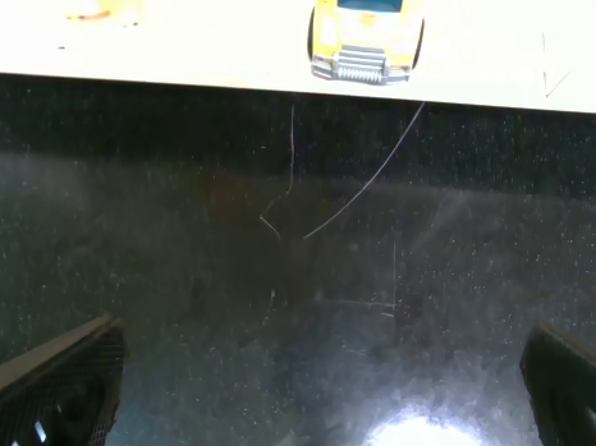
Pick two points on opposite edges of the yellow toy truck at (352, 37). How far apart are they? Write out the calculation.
True span ≈ 5.7 cm
Edges: (310, 37), (421, 37)
Apparent span = 421 - 310 = 111 px
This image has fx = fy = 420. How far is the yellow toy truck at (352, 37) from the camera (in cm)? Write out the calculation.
Depth = focal length · true span / apparent span = 420 · 5.7 / 111 = 21.6 cm
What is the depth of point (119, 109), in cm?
35.9
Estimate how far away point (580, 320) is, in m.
0.30
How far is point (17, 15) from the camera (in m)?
0.27
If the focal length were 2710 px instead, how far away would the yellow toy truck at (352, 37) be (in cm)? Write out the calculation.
Depth = focal length · true span / apparent span = 2710 · 5.7 / 111 = 139.2 cm
